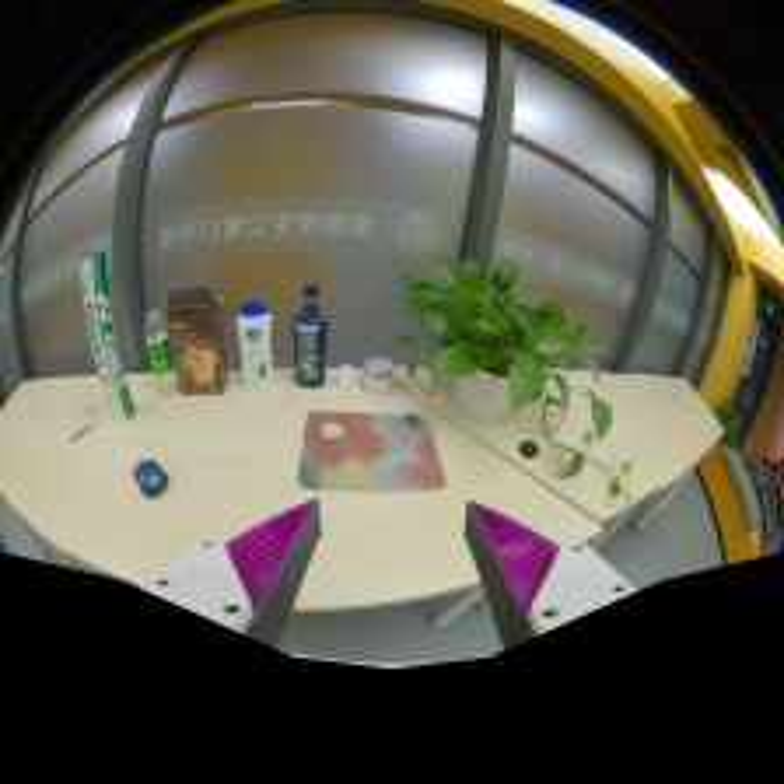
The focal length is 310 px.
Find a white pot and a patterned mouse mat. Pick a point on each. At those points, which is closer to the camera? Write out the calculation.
White pot: pixel (484, 397), depth ≈ 65.1 cm
Patterned mouse mat: pixel (372, 446), depth ≈ 57.6 cm
Depths: 57.6 < 65.1
Closer: patterned mouse mat
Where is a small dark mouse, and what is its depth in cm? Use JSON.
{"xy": [152, 474], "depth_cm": 37.3}
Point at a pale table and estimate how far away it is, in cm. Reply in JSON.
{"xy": [246, 474], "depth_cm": 46.7}
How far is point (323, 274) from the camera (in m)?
0.754
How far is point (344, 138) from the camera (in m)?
0.555
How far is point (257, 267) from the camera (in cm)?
69.7
